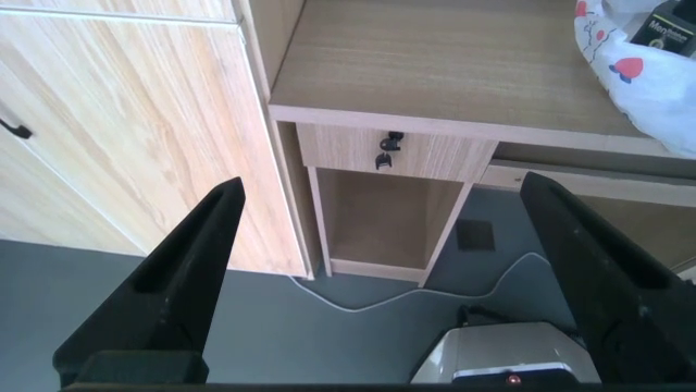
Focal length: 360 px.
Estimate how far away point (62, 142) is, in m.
0.597
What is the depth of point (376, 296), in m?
1.055
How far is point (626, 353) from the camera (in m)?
0.081
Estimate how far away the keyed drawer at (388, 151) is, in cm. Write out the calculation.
Physical size ≈ 28.6 cm
Endpoints: (301, 144), (488, 161)
Size in pixels = √((488 - 301)² + (161 - 144)²) = 188 px
Depth = focal length × physical size / size in pixels = 360 × 28.6 / 188 = 54.8 cm
